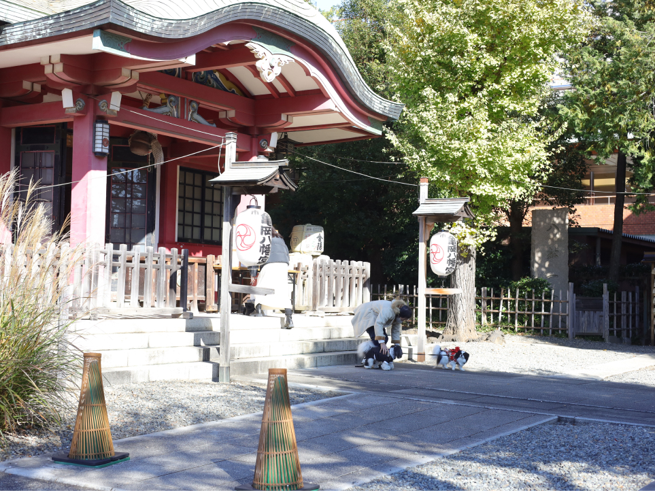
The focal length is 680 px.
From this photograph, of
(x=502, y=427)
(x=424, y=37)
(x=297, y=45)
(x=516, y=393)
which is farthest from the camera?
(x=424, y=37)

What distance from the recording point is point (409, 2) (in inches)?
638

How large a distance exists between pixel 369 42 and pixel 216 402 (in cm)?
1905

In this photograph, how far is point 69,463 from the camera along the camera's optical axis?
4633 mm

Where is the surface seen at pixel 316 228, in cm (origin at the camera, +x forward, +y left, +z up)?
(1414, 23, 36)

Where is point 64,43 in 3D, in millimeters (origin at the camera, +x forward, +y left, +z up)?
(9133, 3533, 2707)

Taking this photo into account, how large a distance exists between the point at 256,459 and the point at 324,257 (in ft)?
28.1

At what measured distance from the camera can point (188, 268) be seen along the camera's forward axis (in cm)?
1014

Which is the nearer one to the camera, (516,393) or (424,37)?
(516,393)

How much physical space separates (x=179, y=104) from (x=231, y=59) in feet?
3.98

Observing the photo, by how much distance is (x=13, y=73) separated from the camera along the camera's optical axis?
35.2 ft

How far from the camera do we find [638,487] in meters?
4.33

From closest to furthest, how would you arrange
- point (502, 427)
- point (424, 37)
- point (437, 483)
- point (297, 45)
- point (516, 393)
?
point (437, 483) → point (502, 427) → point (516, 393) → point (297, 45) → point (424, 37)

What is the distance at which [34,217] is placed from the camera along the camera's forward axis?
17.2 ft

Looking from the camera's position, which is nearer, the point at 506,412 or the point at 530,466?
the point at 530,466

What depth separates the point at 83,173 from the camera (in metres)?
10.0

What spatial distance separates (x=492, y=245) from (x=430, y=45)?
25.4 feet

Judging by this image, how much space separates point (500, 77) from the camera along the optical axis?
1578 centimetres

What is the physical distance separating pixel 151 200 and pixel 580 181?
47.3 feet

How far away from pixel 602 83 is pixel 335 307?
995 cm

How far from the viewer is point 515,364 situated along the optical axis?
39.3 ft

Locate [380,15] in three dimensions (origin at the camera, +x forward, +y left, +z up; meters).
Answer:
(23.29, -1.81, 7.86)

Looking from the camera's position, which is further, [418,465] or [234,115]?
[234,115]
